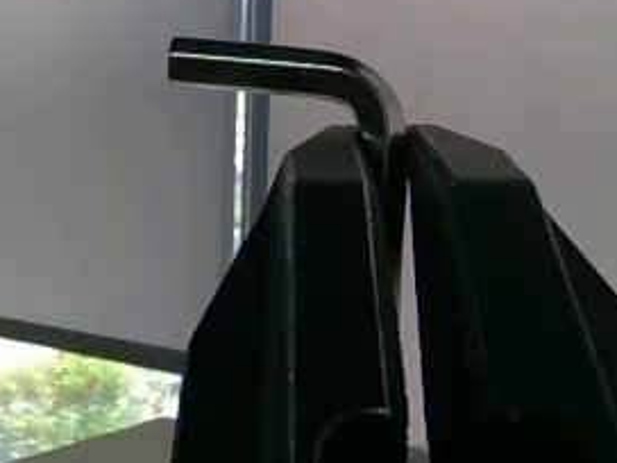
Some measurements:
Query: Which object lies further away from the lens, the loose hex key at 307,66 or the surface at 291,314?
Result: loose hex key at 307,66
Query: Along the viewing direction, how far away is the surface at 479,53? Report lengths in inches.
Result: 25.5
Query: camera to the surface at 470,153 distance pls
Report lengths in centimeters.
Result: 8.7
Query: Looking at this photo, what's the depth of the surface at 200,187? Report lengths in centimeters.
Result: 78.9
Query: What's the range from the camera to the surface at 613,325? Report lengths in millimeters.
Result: 71
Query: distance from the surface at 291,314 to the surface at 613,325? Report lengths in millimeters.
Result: 25
